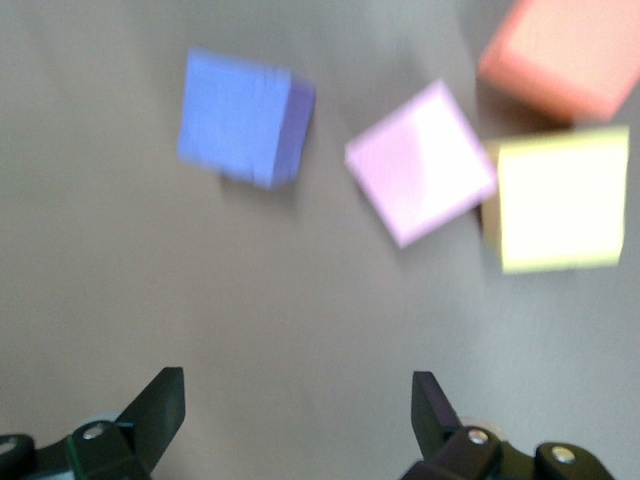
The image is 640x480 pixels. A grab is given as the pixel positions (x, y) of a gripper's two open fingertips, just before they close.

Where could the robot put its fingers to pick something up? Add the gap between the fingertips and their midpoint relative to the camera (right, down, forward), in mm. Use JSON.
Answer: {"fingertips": [[362, 202], [479, 123]], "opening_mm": 82, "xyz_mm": [57, -48, 233]}

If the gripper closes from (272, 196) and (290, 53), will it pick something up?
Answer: Yes

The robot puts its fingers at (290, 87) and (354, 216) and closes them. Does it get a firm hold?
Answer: No

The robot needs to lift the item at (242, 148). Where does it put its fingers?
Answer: [[233, 180], [275, 58]]

